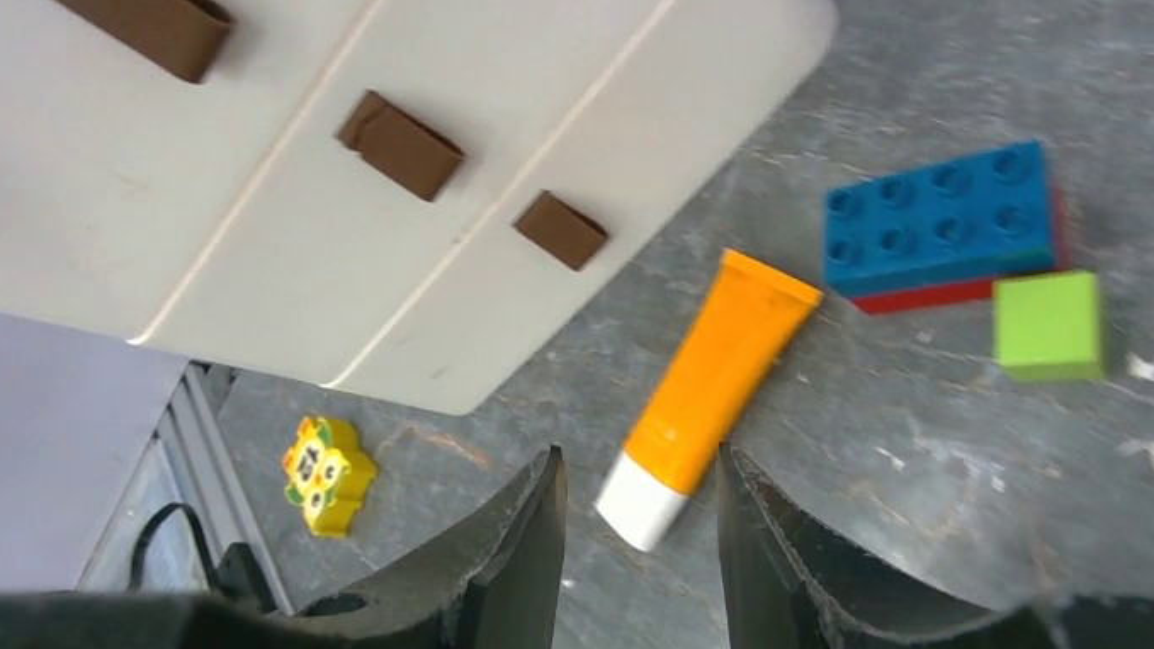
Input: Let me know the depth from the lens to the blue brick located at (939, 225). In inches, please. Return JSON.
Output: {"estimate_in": 8}
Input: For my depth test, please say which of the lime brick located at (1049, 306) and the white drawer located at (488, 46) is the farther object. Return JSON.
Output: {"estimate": "white drawer"}
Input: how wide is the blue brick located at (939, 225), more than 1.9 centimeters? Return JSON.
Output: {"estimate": true}
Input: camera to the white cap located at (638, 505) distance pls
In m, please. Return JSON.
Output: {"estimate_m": 0.28}
